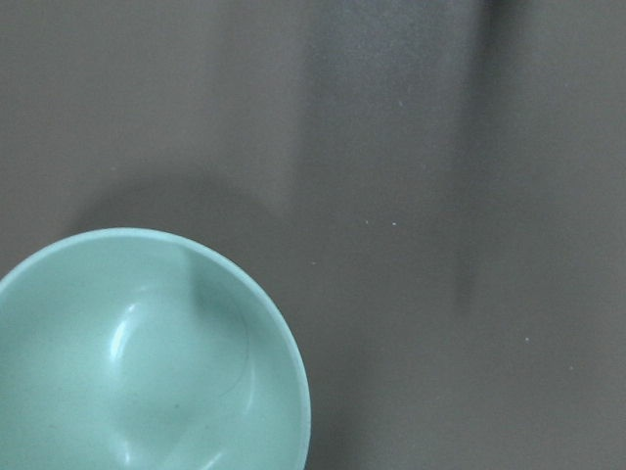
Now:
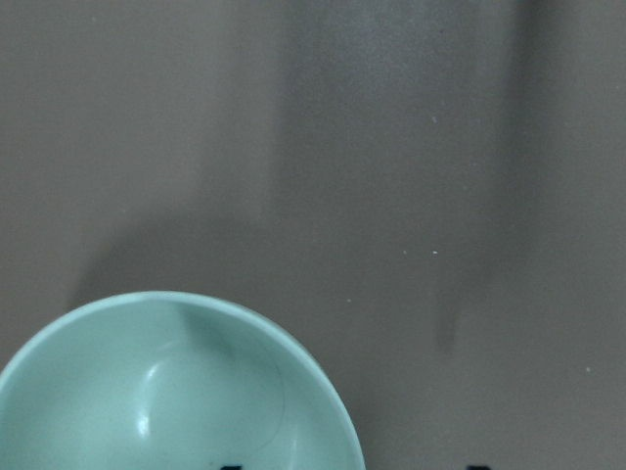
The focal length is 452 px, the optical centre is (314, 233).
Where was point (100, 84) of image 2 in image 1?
[99, 52]
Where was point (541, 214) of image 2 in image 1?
[491, 195]
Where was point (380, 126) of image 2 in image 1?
[352, 107]
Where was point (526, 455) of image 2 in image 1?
[466, 414]
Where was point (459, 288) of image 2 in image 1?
[413, 257]
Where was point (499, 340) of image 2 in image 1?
[447, 307]
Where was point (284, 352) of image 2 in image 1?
[247, 295]
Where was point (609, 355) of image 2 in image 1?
[546, 327]
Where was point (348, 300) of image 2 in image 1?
[313, 262]
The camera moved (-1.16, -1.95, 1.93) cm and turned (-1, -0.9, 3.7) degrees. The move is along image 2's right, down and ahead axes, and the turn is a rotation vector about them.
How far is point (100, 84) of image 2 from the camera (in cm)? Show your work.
In image 1: (99, 52)
Lens distortion: small
Corrected for the turn = (99, 52) rotated by (1, 0.9, -3.7) degrees = (95, 58)
Disparity in y = 58 - 84 = -26 px
Pixels from centre = 58 - 233 = -175 px
Depth = (focal length · move down - pixels from centre · move ahead) / disparity = (452 · (-1.95) - (-175) · 1.93) / (-26) = (-881.4 - (-337.75)) / (-26) = -543.65 / (-26) = 20.9 cm
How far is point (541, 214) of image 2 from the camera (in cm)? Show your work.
In image 1: (491, 195)
Lens distortion: small
Corrected for the turn = (491, 195) rotated by (1, 0.9, -3.7) degrees = (496, 175)
Disparity in x = 496 - 541 = -45 px
Pixels from centre = 496 - 314 = 182 px
Depth = (focal length · move right - pixels from centre · move ahead) / disparity = (452 · (-1.16) - 182 · 1.93) / (-45) = (-524.32 - 351.26) / (-45) = -875.58 / (-45) = 19.5 cm
